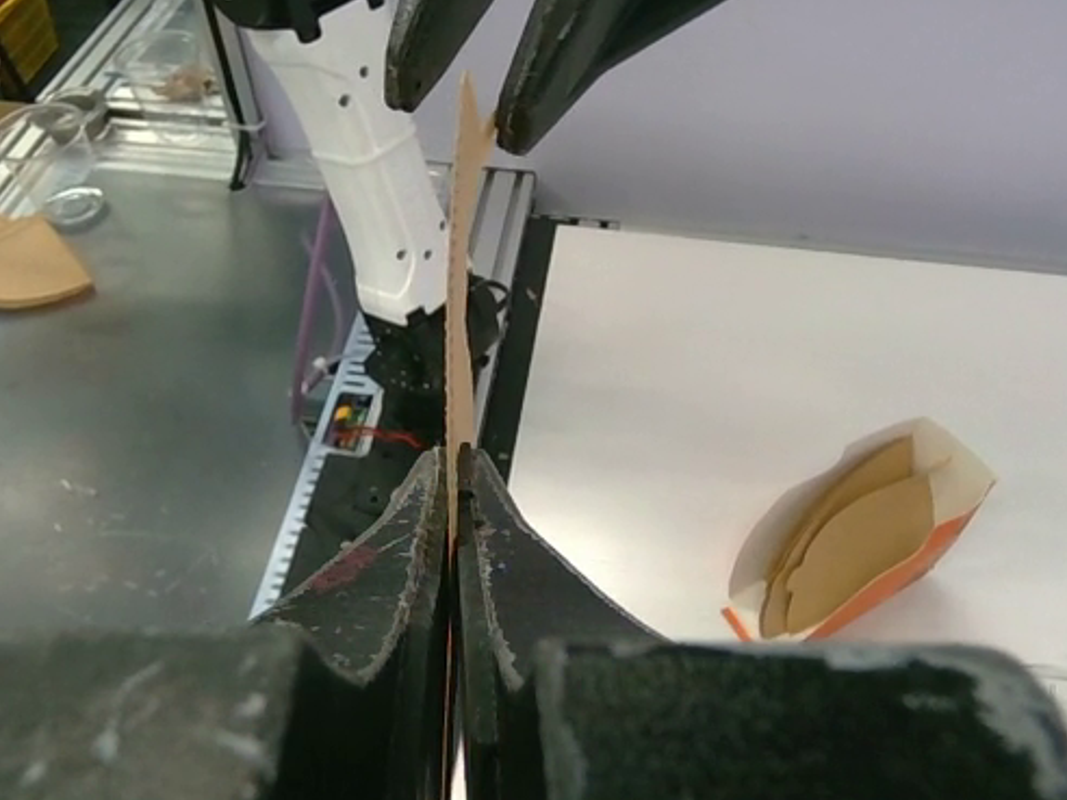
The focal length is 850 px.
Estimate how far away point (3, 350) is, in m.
0.744
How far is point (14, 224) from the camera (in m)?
0.833
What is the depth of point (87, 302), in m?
0.778
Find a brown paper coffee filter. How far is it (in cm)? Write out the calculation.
Location: (870, 536)
Edges: (789, 597), (930, 492)
Span in the image = sqrt((930 - 789)^2 + (597 - 492)^2) = 176 px
Physical span: about 11.0 cm
Depth = focal length * physical span / span in the image = 850 * 11.0 / 176 = 53.1 cm
